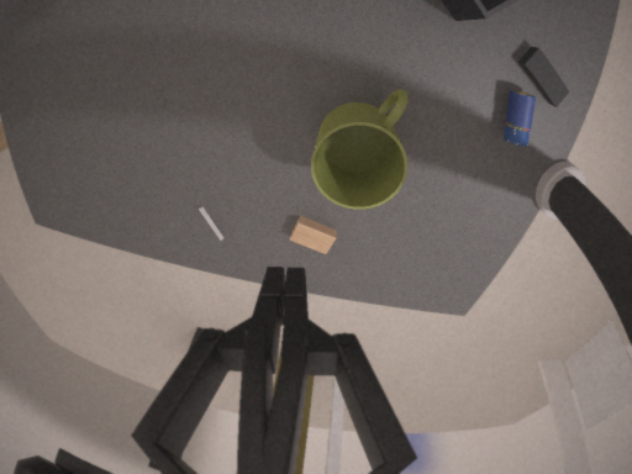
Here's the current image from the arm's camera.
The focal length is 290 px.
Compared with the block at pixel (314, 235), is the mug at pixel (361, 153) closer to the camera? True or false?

true

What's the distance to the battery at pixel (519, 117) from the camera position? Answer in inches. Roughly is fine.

approximately 10 inches

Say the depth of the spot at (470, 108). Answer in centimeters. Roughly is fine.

approximately 28 centimeters

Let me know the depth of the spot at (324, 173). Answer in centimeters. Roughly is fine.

approximately 31 centimeters

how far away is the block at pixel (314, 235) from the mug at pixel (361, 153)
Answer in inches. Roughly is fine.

approximately 5 inches

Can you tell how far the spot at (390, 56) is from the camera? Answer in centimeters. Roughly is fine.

approximately 26 centimeters

